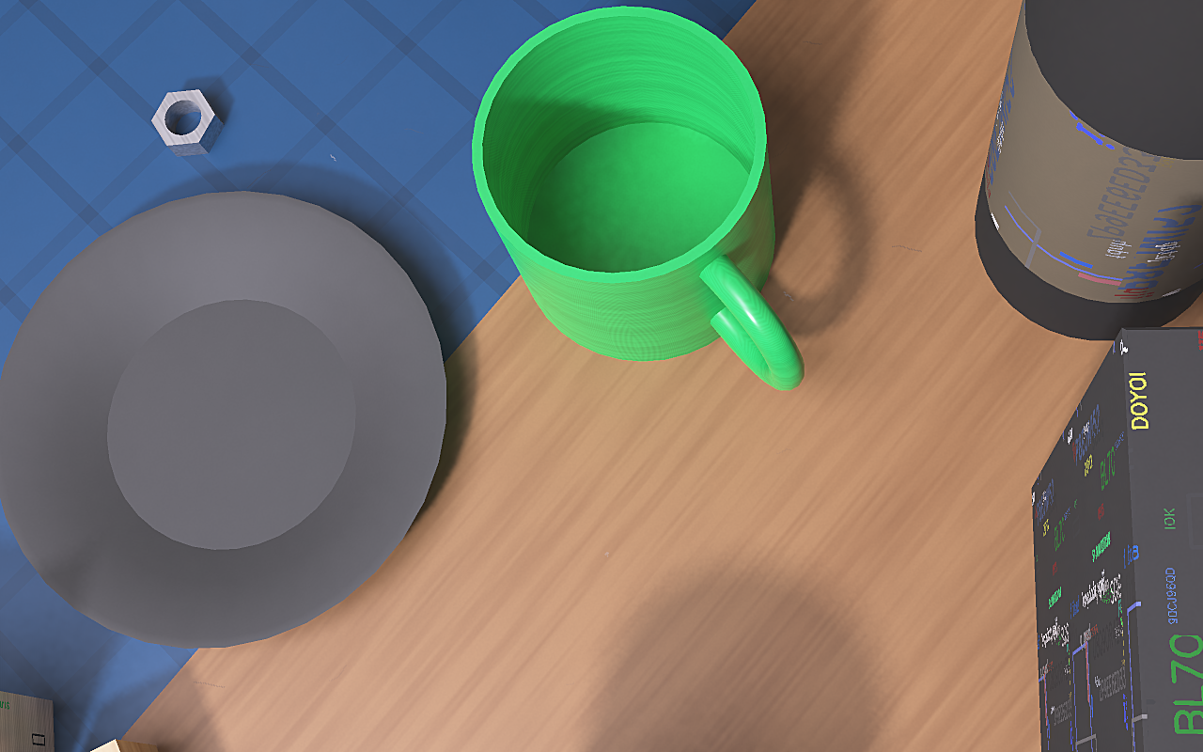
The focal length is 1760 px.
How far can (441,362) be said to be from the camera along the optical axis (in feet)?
1.804

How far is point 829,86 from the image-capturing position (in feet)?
1.892

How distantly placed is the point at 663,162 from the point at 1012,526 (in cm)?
16.0

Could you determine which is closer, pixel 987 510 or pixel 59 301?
pixel 987 510

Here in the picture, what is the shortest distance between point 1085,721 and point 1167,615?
81mm

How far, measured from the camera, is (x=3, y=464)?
1.836ft

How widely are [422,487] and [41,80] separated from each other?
0.210 meters

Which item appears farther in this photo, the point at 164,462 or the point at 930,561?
the point at 164,462

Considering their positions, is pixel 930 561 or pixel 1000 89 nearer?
pixel 930 561

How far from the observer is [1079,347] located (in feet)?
1.785

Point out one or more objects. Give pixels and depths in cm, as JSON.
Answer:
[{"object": "mug", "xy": [636, 188], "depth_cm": 57.1}]

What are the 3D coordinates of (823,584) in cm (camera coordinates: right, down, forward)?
(6.8, 6.3, 53.5)

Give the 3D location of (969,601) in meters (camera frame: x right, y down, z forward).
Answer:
(0.111, 0.068, 0.529)

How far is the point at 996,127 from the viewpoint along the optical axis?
48.4 cm

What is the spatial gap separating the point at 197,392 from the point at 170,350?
0.018 meters

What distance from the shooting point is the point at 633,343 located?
0.540 meters

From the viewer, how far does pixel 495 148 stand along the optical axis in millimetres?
515

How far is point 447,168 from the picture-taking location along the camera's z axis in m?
0.587
